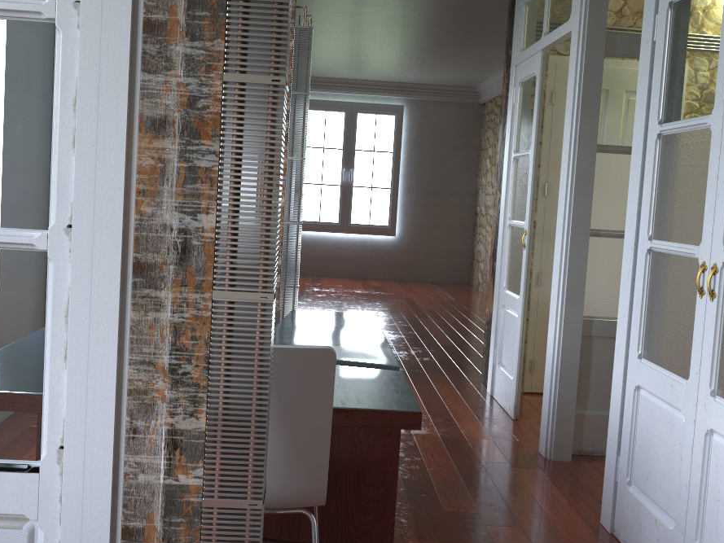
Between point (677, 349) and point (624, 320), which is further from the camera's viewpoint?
point (624, 320)

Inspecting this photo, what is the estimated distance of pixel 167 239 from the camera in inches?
52.6

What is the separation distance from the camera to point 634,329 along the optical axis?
2828 mm

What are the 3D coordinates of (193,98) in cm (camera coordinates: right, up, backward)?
(-31, 32, -131)

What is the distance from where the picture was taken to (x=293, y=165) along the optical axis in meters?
4.38

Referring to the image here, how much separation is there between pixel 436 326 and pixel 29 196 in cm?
626

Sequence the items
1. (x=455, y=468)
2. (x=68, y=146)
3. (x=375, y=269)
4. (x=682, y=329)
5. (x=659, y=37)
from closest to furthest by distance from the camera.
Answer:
(x=68, y=146), (x=682, y=329), (x=659, y=37), (x=455, y=468), (x=375, y=269)

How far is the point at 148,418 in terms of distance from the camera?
1.37 m

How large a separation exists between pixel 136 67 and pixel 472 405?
145 inches

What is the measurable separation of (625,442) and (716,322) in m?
0.78

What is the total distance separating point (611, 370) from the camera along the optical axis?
3827 millimetres

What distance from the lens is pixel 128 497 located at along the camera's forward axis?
1385mm

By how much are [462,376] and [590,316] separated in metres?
1.73

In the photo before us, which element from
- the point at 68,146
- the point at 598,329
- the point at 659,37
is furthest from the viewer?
the point at 598,329

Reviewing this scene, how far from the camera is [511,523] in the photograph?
2.98 meters

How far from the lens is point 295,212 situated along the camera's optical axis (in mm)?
4415

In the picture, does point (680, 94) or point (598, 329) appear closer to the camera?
point (680, 94)

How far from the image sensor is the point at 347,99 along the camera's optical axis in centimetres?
1084

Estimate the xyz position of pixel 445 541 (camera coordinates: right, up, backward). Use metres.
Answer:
(0.31, -1.02, -2.78)

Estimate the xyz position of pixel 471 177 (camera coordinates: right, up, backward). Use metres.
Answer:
(1.69, 1.46, -11.09)

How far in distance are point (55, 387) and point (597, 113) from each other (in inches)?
117

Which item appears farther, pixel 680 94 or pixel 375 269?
pixel 375 269

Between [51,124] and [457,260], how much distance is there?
10.1 meters
